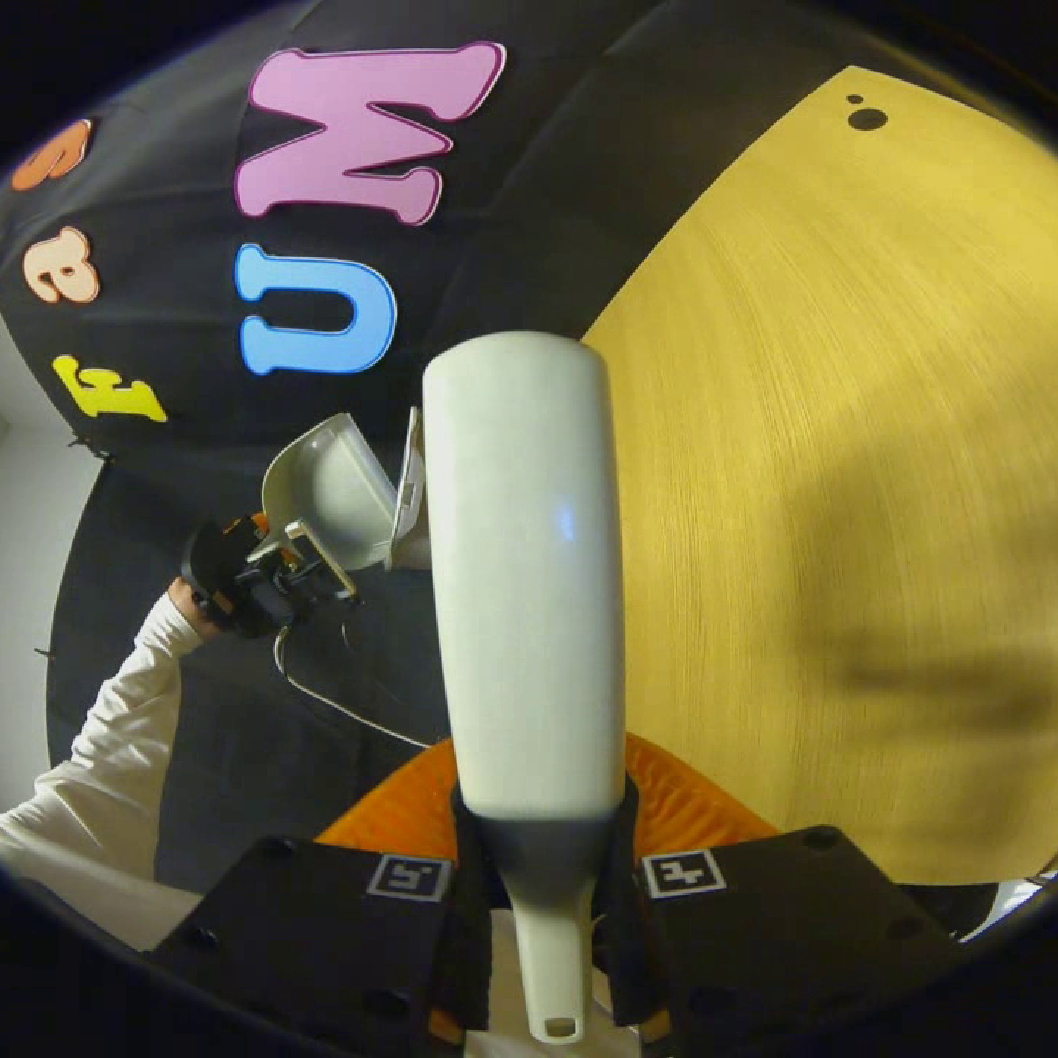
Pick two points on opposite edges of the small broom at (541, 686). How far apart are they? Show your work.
Physical size ≈ 3.5 cm
Opposite edges: (447, 692), (623, 681)
Size in pixels = √((623 - 447)² + (692 - 681)²) = 176 px
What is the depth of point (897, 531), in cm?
20.9
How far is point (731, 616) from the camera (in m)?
0.336
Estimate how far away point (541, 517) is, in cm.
8.1
